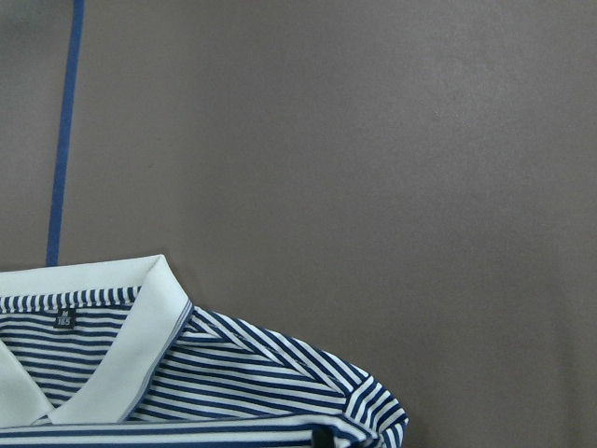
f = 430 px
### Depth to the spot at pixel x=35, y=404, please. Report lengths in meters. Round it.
roughly 0.28 meters

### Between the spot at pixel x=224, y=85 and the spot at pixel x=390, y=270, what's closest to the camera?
the spot at pixel x=390, y=270

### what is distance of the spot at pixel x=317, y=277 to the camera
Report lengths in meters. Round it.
roughly 0.27 meters

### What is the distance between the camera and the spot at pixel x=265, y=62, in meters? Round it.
roughly 0.31 meters

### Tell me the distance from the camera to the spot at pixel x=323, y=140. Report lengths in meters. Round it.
roughly 0.29 meters

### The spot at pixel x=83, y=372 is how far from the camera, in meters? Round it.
roughly 0.28 meters

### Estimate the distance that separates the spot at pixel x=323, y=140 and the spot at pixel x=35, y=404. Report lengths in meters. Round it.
roughly 0.26 meters

